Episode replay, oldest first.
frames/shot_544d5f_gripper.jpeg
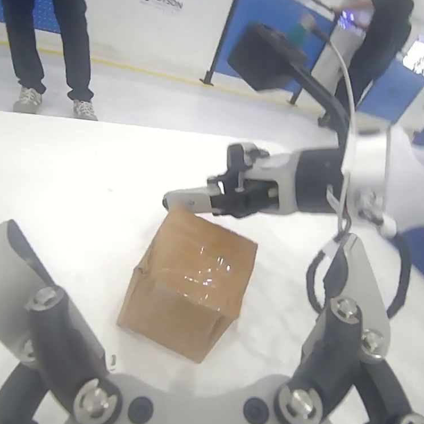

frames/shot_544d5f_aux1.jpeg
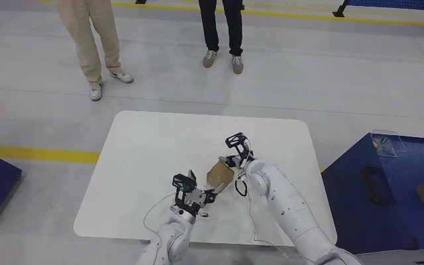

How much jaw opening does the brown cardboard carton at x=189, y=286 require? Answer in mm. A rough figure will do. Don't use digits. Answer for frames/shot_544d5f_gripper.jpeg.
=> Seventy-four millimetres.
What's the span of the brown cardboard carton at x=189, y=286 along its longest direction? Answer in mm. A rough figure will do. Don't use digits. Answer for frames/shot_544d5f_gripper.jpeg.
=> One hundred seven millimetres.
